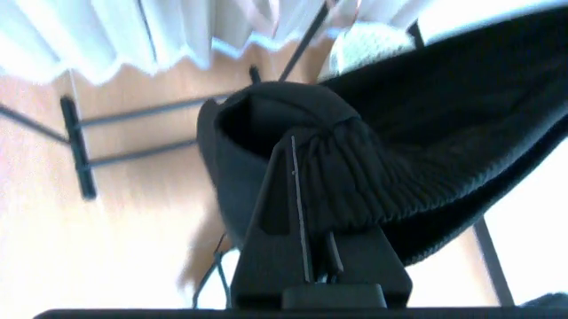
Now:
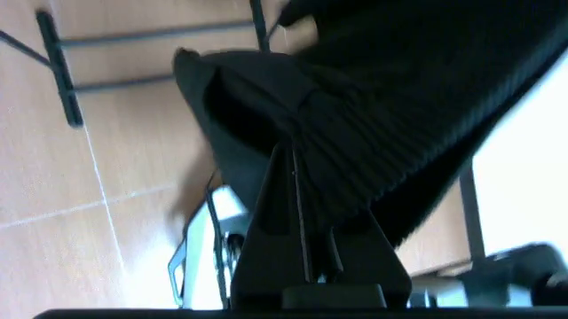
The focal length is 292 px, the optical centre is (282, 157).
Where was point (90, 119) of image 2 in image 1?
[103, 191]
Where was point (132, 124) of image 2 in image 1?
[143, 193]
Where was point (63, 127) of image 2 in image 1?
[76, 200]
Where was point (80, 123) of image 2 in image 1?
[93, 196]
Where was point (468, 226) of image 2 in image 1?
[490, 273]
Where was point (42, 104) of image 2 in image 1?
[59, 179]
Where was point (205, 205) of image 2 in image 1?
[215, 268]
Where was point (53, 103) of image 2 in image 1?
[70, 178]
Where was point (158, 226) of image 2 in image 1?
[168, 295]
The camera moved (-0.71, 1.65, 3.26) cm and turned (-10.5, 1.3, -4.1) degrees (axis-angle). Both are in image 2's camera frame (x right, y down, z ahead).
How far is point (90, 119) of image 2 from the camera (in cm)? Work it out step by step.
In image 1: (103, 191)
Lens distortion: small
With the camera's turn undone = (103, 191) rotated by (10.5, -1.3, 4.1) degrees = (94, 124)
Parallax in y = 124 - 119 = 5 px, too small to triangulate
Depth: about 103.5 cm
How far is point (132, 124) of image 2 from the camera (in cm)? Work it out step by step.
In image 1: (143, 193)
Lens distortion: small
With the camera's turn undone = (143, 193) rotated by (10.5, -1.3, 4.1) degrees = (135, 129)
Parallax in y = 129 - 124 = 5 px, too small to triangulate
Depth: about 107.5 cm
